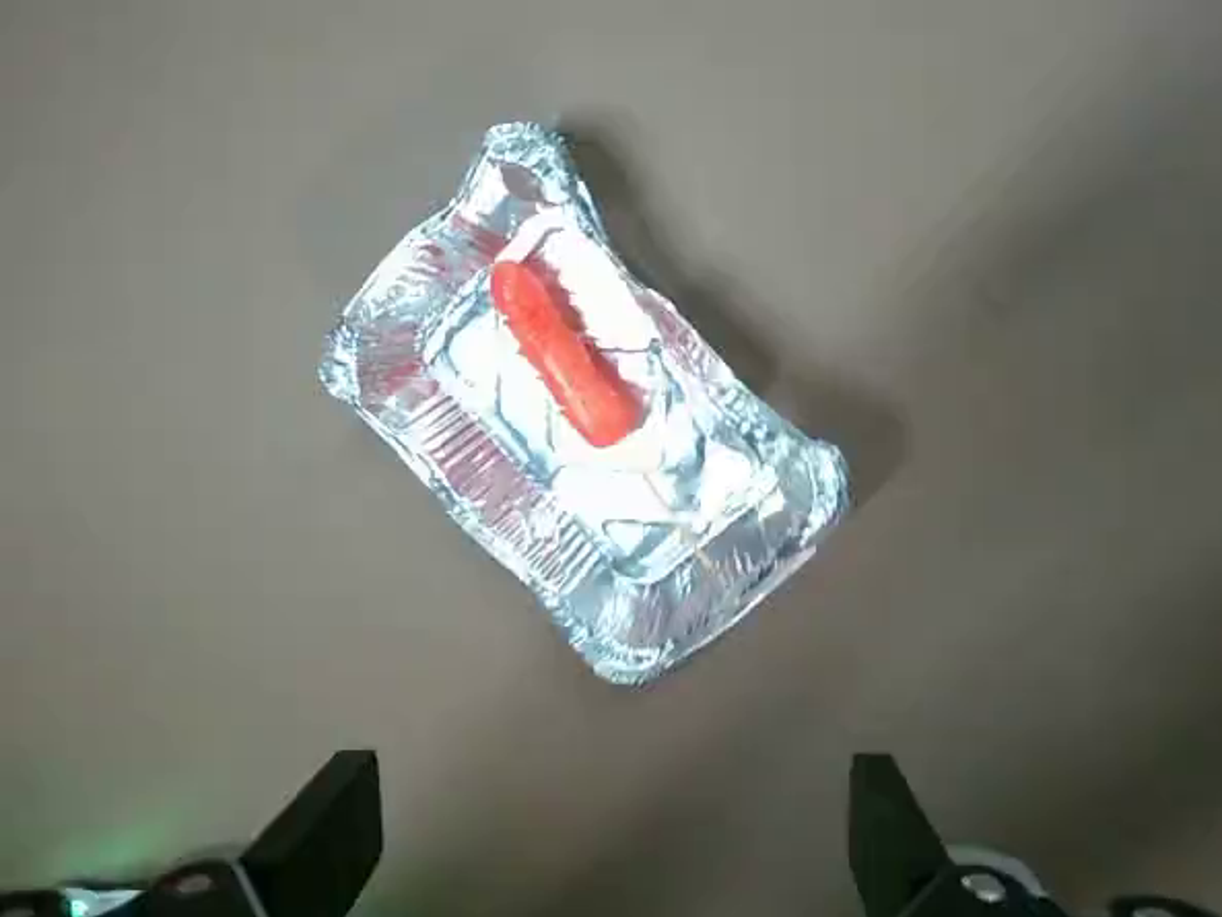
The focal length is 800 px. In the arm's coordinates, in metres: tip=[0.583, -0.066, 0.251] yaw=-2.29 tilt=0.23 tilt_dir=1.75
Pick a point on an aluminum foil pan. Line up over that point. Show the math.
Aluminum foil pan: pixel (588, 497)
Spot straight below the gripper: (725, 462)
Offset right in the picture: about -0.070 m
Offset up in the picture: about -0.023 m
Picture right, in the arm's axes = (cos(yaw), sin(yaw)) = (cos(-2.29), sin(-2.29)) = (-0.659, -0.752)
Picture up, in the arm's axes = (-sin(yaw), cos(yaw)) = (0.752, -0.659)
Move = offset right * picture right + offset up * picture up = -0.070 * (-0.659, -0.752) + (-0.023) * (0.752, -0.659) = (0.029, 0.068) m
New position = tip + move = (0.583, -0.066) + (0.029, 0.068) = (0.612, 0.002) m
Distance to move = sqrt(0.029^2 + 0.068^2) = 0.074 m
Lined up before the move (within 0.02 m)? 0.074 >= 0.02, so no
